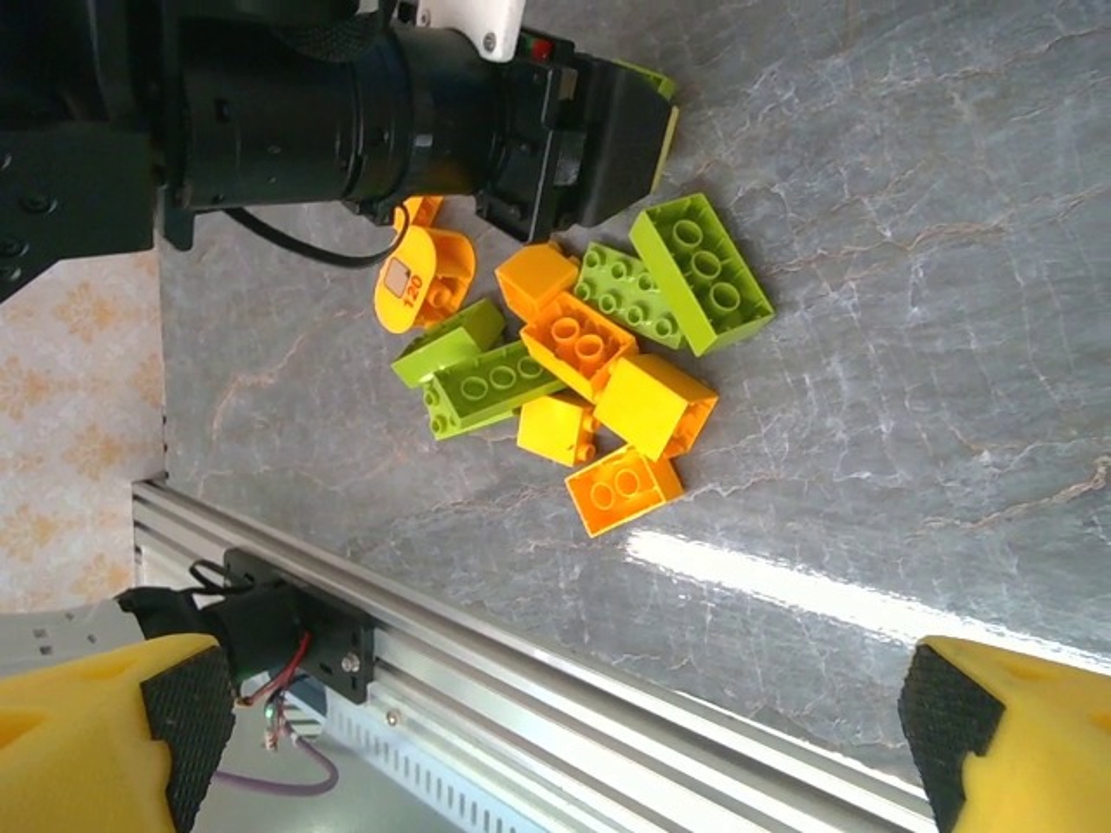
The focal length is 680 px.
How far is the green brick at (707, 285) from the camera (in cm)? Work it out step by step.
True size ≈ 6.5 cm
Endpoints: (661, 205), (738, 339)
Size in the image = √((738 − 661)² + (339 − 205)²) = 155 px
Depth = focal length × true size ÷ size in the image = 680 × 6.5 ÷ 155 = 28.5 cm
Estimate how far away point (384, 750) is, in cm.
49.6
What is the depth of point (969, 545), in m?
0.252
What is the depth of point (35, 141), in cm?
14.2
